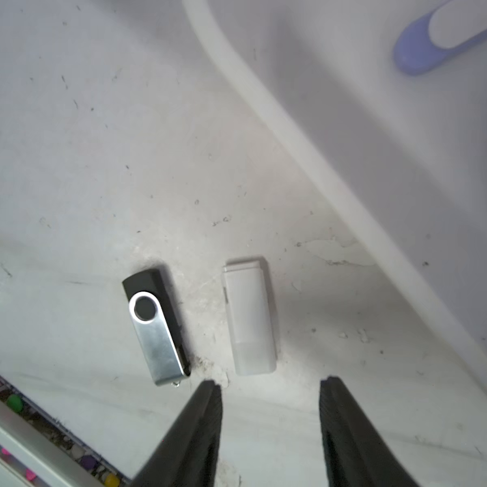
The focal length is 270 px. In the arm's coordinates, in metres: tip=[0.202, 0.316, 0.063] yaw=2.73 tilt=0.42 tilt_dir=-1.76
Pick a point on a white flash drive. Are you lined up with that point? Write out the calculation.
White flash drive: pixel (244, 286)
Spot straight below the gripper: (278, 343)
Offset right in the image ≈ -0.016 m
Offset up in the image ≈ 0.028 m
Image right, in the arm's axes = (cos(yaw), sin(yaw)) = (cos(2.73), sin(2.73)) = (-0.916, 0.400)
Image up, in the arm's axes = (-sin(yaw), cos(yaw)) = (-0.400, -0.916)
Move = offset right × image right + offset up × image up = -0.016 × (-0.916, 0.400) + 0.028 × (-0.400, -0.916) = (0.003, -0.032) m
New position = tip + move = (0.202, 0.316) + (0.003, -0.032) = (0.205, 0.284) m
Distance to move = √(0.003² + (-0.032)²) = 0.032 m
Lined up (within 0.02 m)? 0.032 ≥ 0.02, so no
